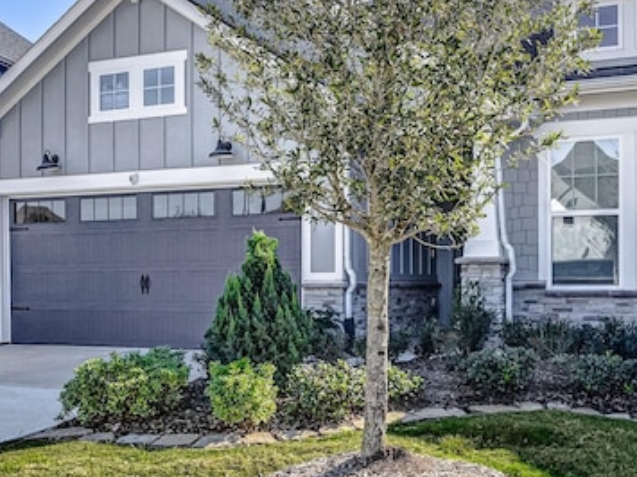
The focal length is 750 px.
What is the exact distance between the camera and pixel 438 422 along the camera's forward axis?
224 inches

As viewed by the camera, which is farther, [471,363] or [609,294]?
[609,294]

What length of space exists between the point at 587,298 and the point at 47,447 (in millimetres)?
6130

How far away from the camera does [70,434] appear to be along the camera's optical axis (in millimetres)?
5805

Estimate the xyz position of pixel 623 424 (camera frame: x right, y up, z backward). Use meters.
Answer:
(2.31, -1.40, -5.56)

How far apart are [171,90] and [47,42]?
6.88 ft

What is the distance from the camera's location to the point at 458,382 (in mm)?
6905

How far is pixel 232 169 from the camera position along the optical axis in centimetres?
1022

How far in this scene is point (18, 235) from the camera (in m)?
12.0

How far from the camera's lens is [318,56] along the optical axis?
3796 millimetres

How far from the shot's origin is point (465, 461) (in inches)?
177

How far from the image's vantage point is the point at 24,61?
11.3 m

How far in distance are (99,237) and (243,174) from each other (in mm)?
2616

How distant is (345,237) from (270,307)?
315 cm

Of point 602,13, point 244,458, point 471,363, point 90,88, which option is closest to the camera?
point 244,458

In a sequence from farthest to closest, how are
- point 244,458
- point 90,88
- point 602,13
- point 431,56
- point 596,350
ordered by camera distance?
point 90,88 → point 602,13 → point 596,350 → point 244,458 → point 431,56

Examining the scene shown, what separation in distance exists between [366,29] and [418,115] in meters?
0.50

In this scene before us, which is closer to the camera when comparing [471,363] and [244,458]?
[244,458]

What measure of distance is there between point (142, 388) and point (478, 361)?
2891mm

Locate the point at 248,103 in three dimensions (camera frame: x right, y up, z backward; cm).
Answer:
(-36, 70, -392)

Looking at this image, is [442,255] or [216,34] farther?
[442,255]

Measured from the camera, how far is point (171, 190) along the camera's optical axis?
35.5 ft

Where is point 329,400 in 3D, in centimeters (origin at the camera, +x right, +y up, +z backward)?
(9, -127, -587)
